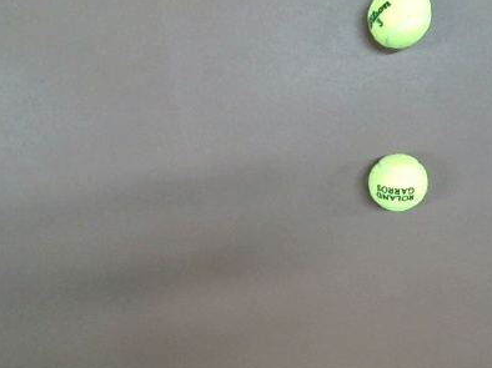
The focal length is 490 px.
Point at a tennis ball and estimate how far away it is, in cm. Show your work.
Pixel: (397, 18)
Edges: (367, 16), (430, 16)
Apparent size = 430 − 367 = 63 px
Real size ≈ 6.6 cm
Depth = focal length × real size ÷ apparent size = 490 × 6.6 ÷ 63 = 51.3 cm
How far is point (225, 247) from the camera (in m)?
0.64
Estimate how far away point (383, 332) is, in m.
0.66
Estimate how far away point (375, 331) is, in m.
0.66
